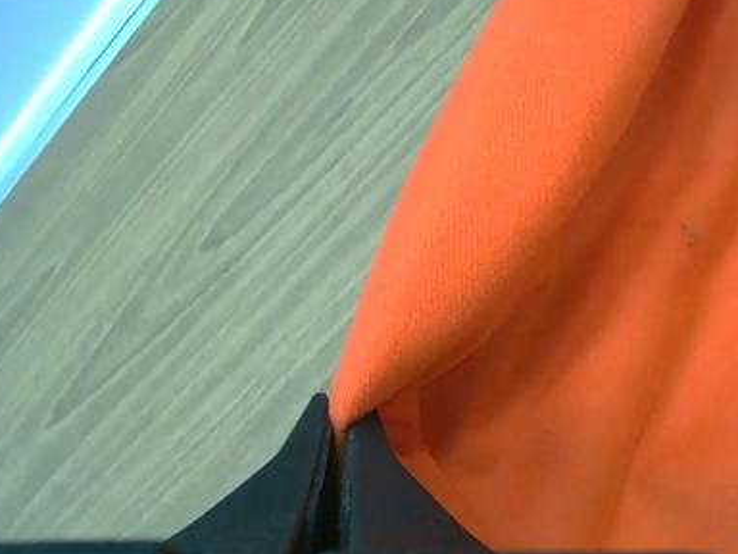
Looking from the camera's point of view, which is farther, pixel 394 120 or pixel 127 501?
pixel 127 501

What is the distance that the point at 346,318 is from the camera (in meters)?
0.267

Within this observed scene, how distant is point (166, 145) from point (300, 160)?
87 millimetres

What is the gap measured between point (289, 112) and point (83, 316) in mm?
144

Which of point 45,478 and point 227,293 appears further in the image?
point 45,478

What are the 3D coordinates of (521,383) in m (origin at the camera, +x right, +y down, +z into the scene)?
(0.037, 0.026, 0.181)

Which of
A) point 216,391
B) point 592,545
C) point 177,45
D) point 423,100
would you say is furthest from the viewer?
point 177,45

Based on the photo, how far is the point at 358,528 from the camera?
0.268ft

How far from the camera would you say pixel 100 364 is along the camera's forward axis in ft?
1.126

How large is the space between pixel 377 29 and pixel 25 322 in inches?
9.29

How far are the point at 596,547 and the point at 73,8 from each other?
1.249ft

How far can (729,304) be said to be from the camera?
173 millimetres

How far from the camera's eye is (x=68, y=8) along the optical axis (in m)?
0.411

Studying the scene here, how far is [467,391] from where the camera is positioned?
181mm

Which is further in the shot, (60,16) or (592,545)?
(60,16)

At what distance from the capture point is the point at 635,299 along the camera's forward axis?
179 millimetres

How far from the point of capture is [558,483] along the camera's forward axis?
17.6 cm

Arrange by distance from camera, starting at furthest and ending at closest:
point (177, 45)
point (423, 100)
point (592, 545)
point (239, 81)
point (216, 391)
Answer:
point (177, 45)
point (239, 81)
point (216, 391)
point (423, 100)
point (592, 545)

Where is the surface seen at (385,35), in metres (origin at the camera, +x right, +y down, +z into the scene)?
(0.006, -0.090, 0.287)

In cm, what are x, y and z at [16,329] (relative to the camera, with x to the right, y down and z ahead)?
(-18.4, 2.8, 39.1)

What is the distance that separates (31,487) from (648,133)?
316 mm

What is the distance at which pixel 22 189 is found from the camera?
41.9cm

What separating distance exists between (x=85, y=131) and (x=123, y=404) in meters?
0.152
